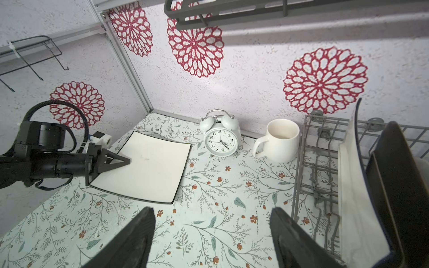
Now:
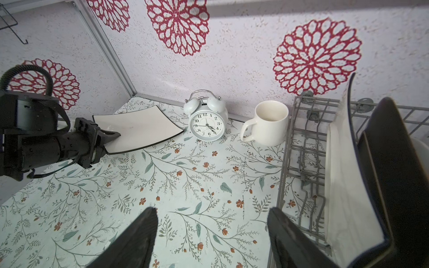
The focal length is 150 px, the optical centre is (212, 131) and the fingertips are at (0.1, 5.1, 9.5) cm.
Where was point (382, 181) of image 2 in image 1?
[392, 200]
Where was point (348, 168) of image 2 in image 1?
[358, 186]
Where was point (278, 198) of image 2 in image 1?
[291, 214]
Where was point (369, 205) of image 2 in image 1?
[376, 221]
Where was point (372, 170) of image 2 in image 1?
[382, 191]
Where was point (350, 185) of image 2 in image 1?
[361, 203]
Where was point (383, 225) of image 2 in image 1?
[389, 239]
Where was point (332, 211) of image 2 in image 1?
[345, 229]
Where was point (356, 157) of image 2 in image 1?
[363, 176]
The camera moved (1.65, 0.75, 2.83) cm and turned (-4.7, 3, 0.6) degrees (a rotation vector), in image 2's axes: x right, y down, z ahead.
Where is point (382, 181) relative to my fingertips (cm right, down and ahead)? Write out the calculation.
Match in image 1: (392, 200)
Lens distortion: small
Without the rotation = (392, 200) rotated by (4.7, -3, -0.6) degrees = (369, 181)
Parallax in x = 369 − 382 = -13 px
Pixels from centre = 369 − 212 = 157 px
Depth = (focal length × move right − pixels from centre × move ahead) / parallax = (150 × 1.65 − 157 × 2.83) / (-13) = (247.5 − 444.31) / (-13) = -196.81 / (-13) = 15.1 cm
Right of the camera ≈ 17.1 cm
Down from the camera ≈ 4.7 cm
Offset = (right, down, depth) − fingertips = (17.1, 4.7, 15.1) − (0.1, 5.1, 9.5) = (17.0, -0.4, 5.6) cm
If I closed now, would that point be between the fingertips? no
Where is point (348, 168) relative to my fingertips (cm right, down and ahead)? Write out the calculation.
Match in image 1: (358, 186)
Lens distortion: small
Without the rotation = (358, 186) rotated by (4.7, -3, -0.6) degrees = (341, 169)
Parallax in x = 341 − 348 = -7 px, too small to triangulate
Depth ≈ 14.6 cm
Right of the camera ≈ 13.2 cm
Down from the camera ≈ 3.4 cm
Offset = (right, down, depth) − fingertips = (13.2, 3.4, 14.6) − (0.1, 5.1, 9.5) = (13.1, -1.7, 5.1) cm
If I closed now, would that point be between the fingertips? no
